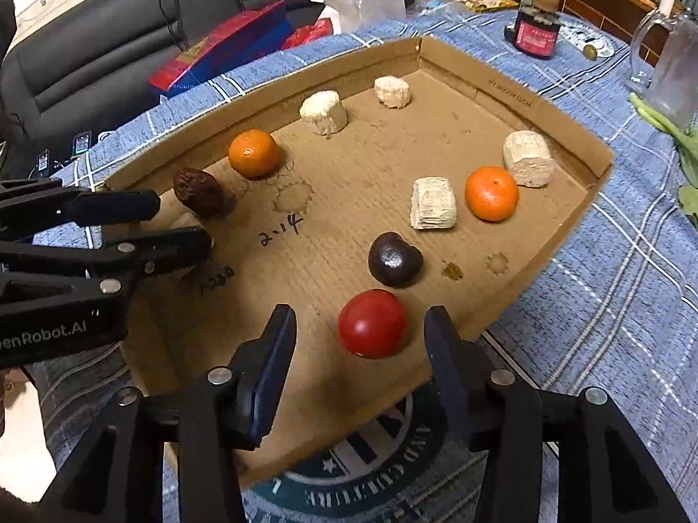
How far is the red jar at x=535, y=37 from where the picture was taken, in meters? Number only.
0.309
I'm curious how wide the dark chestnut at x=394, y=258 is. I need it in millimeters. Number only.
27
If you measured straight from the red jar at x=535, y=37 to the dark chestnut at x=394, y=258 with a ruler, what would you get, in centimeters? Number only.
34.9
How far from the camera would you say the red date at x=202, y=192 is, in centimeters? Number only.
18.5
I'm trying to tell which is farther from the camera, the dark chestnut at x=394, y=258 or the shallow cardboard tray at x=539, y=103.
shallow cardboard tray
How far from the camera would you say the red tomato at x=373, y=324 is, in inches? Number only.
5.3
